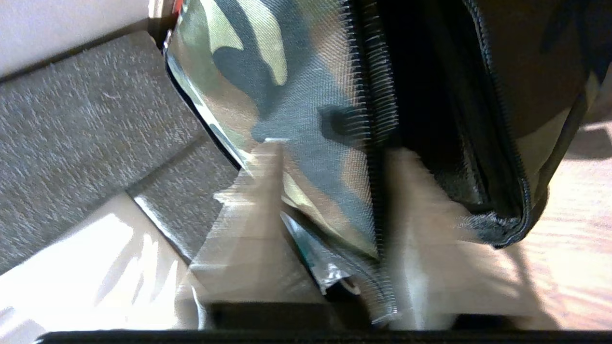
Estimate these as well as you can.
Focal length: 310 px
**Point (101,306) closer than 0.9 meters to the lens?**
yes

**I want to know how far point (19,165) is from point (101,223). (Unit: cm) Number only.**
16

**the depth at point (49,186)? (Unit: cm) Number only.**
54

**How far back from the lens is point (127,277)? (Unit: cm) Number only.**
63

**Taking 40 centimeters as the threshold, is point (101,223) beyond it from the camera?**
yes

